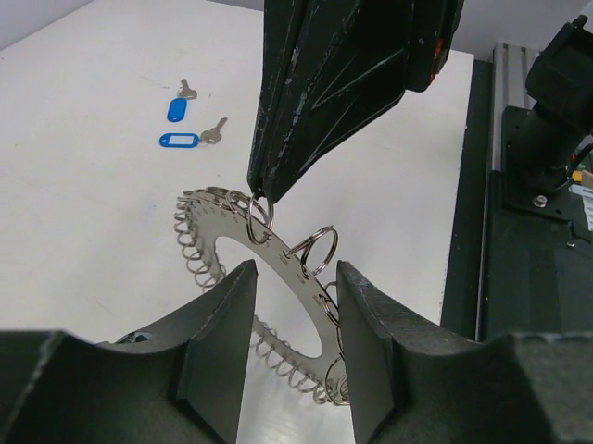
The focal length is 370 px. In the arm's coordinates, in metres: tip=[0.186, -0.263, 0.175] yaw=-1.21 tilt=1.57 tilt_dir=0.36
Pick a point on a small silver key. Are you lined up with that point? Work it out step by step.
Small silver key: pixel (210, 136)
Spot straight below the gripper: (293, 281)
Error right in the image ≈ -0.103 m
Error up in the image ≈ 0.289 m
Image right, in the arm's axes = (cos(yaw), sin(yaw)) = (cos(-1.21), sin(-1.21)) = (0.353, -0.936)
Image up, in the arm's axes = (-sin(yaw), cos(yaw)) = (0.936, 0.353)
Move = error right × image right + error up × image up = -0.103 × (0.353, -0.936) + 0.289 × (0.936, 0.353) = (0.234, 0.198) m
Target = tip + move = (0.186, -0.263) + (0.234, 0.198) = (0.420, -0.065) m
Distance to move = √(0.234² + 0.198²) = 0.307 m
Lined up (within 0.02 m)? 0.307 ≥ 0.02, so no
